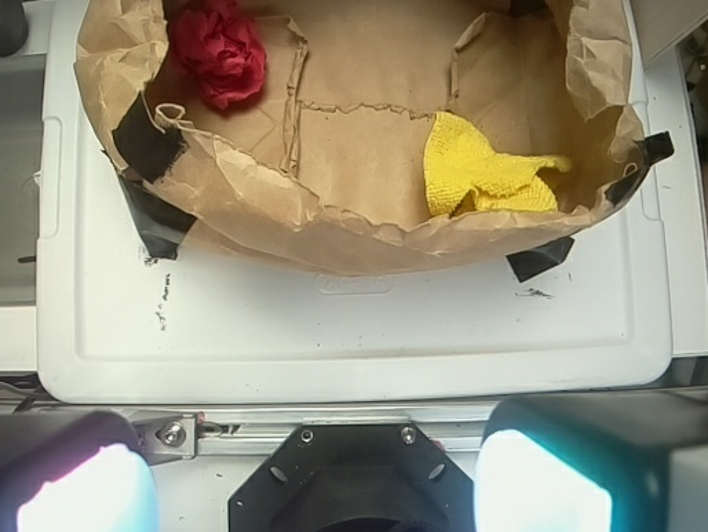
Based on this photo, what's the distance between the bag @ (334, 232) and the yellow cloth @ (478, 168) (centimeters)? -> Approx. 12.5 cm.
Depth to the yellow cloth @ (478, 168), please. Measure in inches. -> Approx. 10.0 in.
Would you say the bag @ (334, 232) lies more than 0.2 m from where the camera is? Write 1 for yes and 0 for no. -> 0
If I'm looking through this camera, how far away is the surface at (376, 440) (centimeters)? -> Approx. 26.1 cm.
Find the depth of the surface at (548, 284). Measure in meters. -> Approx. 0.302 m.
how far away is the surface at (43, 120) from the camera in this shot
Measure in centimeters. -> Approx. 28.7 cm.
